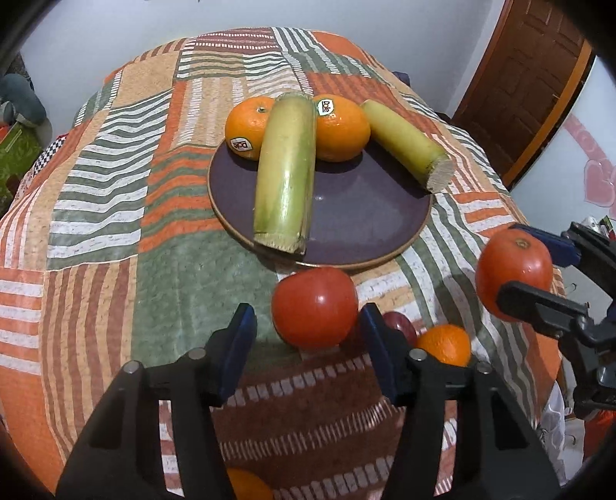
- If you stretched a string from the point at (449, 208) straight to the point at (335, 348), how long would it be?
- Close to 16.9 cm.
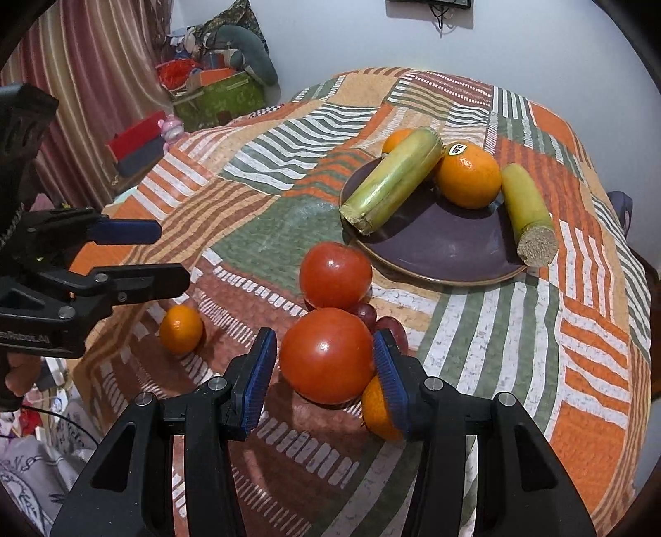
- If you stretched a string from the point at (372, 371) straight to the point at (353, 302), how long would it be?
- Close to 4.5 cm.
